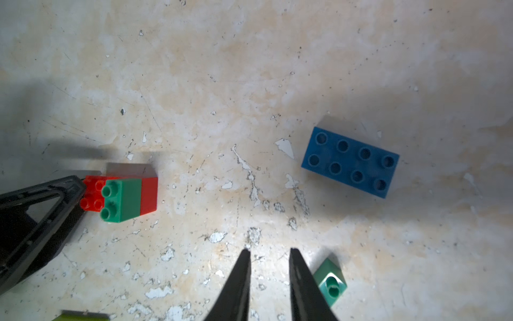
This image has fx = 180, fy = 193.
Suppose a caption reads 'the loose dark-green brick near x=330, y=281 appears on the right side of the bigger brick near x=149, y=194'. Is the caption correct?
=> Yes.
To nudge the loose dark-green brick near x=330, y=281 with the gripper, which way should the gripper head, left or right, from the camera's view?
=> Right.
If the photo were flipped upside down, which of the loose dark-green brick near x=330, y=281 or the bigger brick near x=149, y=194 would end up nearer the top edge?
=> The loose dark-green brick.
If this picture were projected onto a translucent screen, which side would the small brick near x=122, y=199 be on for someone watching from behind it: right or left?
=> Right.
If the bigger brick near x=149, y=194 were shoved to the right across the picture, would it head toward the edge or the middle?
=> The middle.
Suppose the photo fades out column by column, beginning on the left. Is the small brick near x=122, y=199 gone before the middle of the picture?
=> Yes.
